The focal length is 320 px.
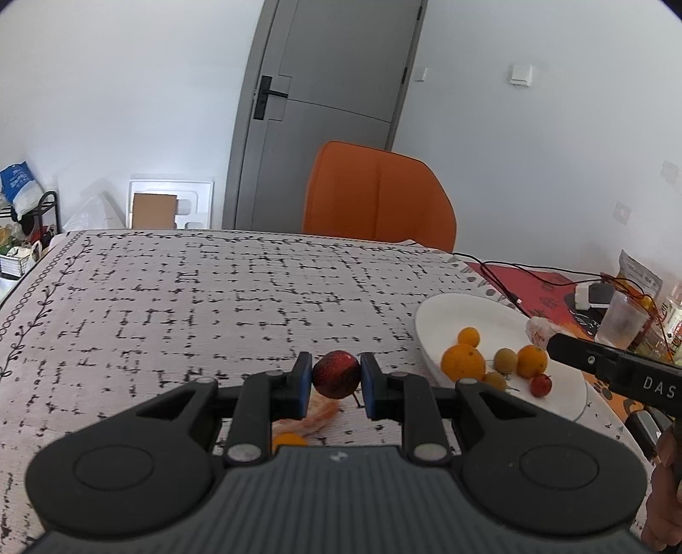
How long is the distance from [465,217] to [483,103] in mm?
504

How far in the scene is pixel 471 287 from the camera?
18.99 inches

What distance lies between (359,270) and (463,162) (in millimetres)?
1046

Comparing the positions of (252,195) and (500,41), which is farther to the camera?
(252,195)

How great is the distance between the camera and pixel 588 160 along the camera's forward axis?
2.210 feet

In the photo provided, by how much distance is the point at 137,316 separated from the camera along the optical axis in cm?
25.1

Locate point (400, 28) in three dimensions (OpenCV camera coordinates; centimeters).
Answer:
(35.5, -146.0, 134.5)

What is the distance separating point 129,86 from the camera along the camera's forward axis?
1088mm

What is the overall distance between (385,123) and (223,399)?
1856 millimetres

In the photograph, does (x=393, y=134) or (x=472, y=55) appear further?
(x=393, y=134)

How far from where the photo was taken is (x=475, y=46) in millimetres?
1026

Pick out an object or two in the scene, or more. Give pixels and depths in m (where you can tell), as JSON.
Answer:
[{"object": "small orange fruit", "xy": [289, 439]}, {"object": "patterned tablecloth", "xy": [213, 298], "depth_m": 0.306}, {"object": "small dark-red fruit", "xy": [336, 374], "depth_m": 0.128}]

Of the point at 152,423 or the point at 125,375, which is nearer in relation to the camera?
the point at 152,423

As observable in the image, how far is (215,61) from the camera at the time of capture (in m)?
1.19

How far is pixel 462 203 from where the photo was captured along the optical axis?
122.6cm

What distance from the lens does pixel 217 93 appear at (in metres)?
1.28

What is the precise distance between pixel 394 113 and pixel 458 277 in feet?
4.88

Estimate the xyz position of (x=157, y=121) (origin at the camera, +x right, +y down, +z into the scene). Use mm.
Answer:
(-902, -818, 1244)
